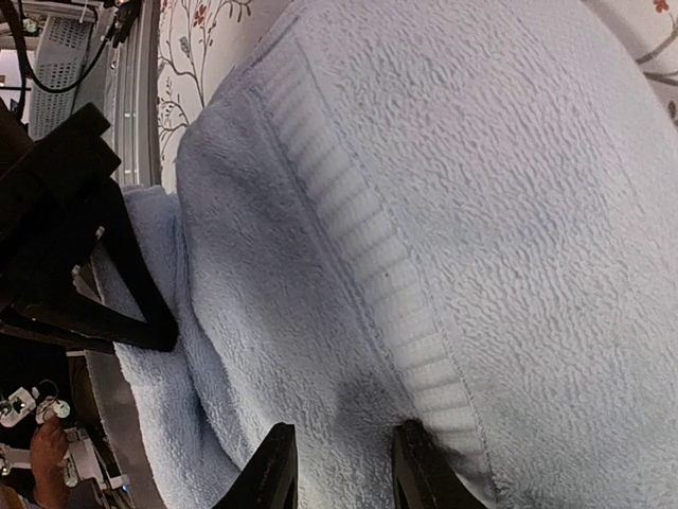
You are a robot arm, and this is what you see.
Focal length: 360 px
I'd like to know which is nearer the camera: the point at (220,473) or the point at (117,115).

point at (220,473)

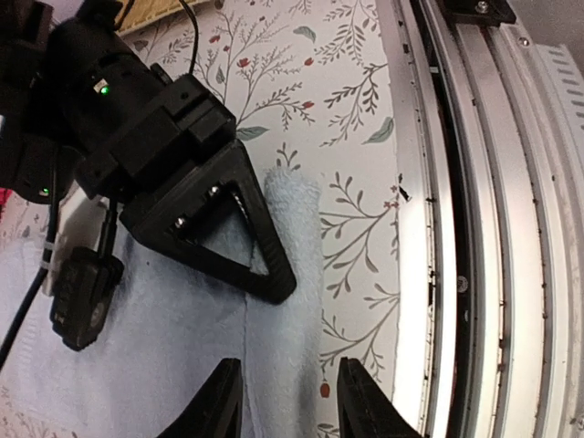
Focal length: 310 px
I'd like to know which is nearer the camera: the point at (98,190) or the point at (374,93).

point at (98,190)

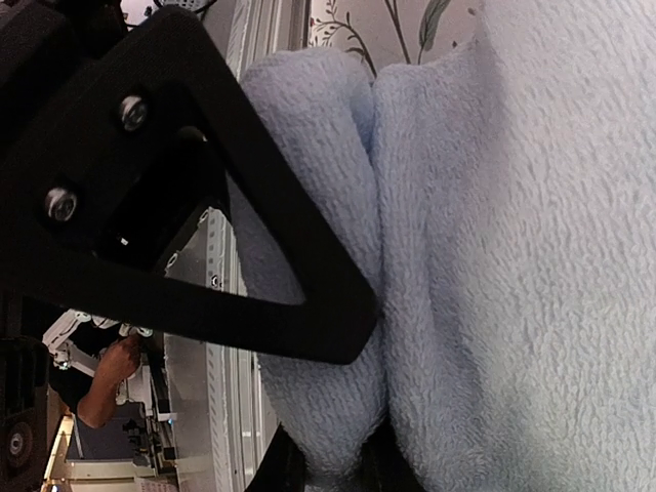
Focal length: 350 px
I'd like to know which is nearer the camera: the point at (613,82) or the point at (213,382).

point at (613,82)

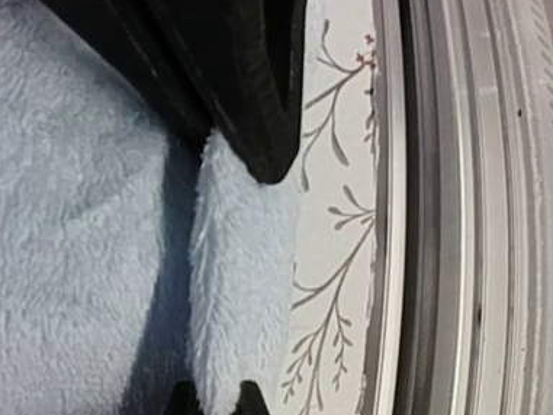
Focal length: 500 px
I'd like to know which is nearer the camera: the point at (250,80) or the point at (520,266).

point at (250,80)

